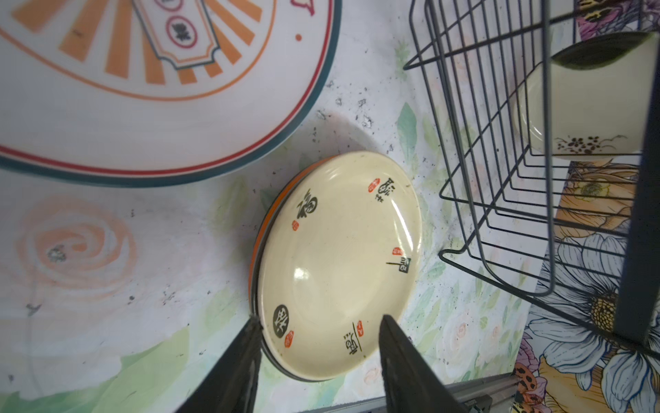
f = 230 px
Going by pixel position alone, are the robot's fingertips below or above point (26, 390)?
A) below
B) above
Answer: B
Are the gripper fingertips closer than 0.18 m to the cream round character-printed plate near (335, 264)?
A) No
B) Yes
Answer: B
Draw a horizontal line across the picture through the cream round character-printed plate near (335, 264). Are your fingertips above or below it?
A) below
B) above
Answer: A
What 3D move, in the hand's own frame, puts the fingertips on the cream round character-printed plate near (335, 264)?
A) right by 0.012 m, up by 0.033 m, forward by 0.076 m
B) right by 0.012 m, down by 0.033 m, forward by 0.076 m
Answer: B
